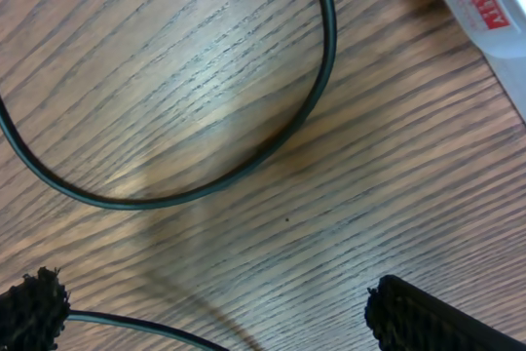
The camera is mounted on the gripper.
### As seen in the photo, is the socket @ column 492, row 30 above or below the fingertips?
above

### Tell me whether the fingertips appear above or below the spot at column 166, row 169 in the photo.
below

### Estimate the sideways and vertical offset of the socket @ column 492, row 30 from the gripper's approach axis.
7.6cm right / 7.1cm up

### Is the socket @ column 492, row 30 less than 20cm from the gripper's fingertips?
yes

